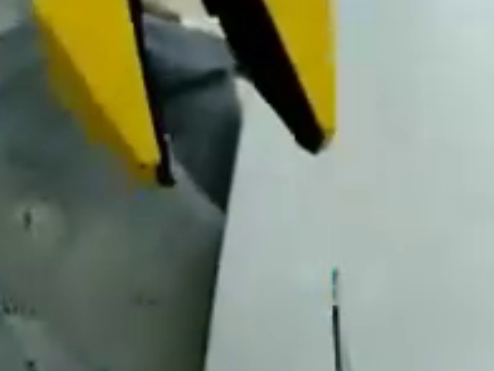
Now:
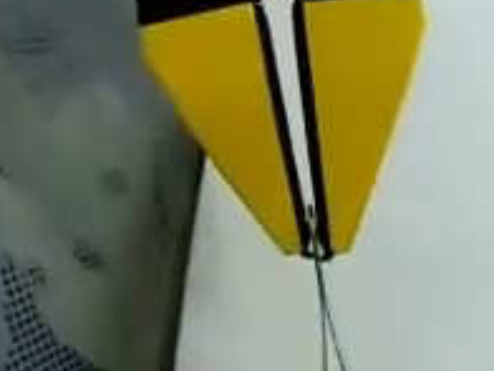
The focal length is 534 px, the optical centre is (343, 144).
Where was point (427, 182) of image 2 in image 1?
[423, 295]
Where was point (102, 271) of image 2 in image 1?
out of view
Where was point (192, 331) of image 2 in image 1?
out of view
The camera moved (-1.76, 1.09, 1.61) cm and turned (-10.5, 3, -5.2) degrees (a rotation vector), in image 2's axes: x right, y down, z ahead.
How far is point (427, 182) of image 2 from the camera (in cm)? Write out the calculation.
In image 1: (423, 295)
Lens distortion: too large to triangulate
Estimated depth ≈ 23.9 cm
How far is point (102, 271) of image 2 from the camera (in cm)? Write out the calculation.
In image 1: out of view, so can't triangulate
Estimated depth ≈ 21.6 cm
